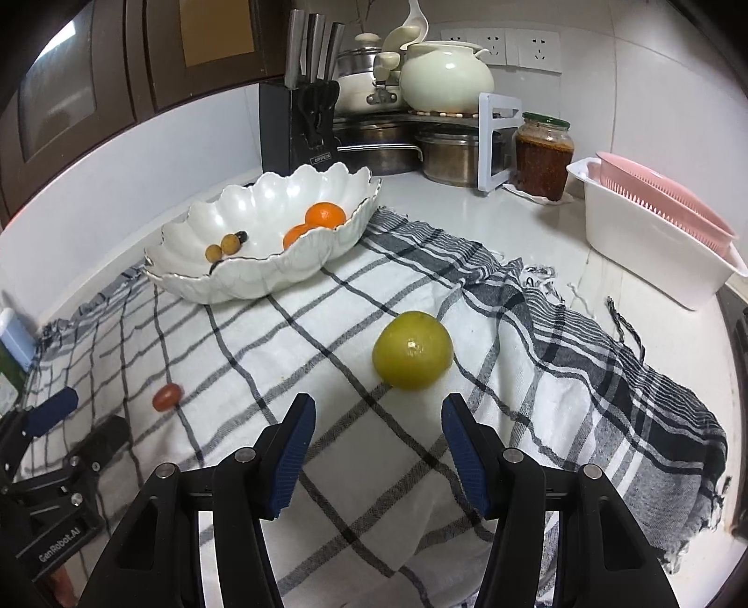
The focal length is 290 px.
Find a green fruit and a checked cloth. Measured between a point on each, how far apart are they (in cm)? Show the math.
Green fruit: at (411, 353), depth ≈ 15.3 cm
Checked cloth: at (380, 524), depth ≈ 12.0 cm
Difference across the image ≈ 8.7 cm
Depth difference = 15.3 − 12.0 = 3.3 cm
Straight-line distance = √(difference across the image² + depth difference²) = √(8.7² + 3.3²) = 9.3 cm
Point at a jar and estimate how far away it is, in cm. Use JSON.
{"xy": [543, 140], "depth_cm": 32.2}
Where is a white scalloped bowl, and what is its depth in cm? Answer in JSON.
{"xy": [266, 210], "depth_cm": 37.5}
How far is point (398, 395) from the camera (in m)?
0.176
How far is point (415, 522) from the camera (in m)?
0.119
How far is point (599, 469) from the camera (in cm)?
5.9
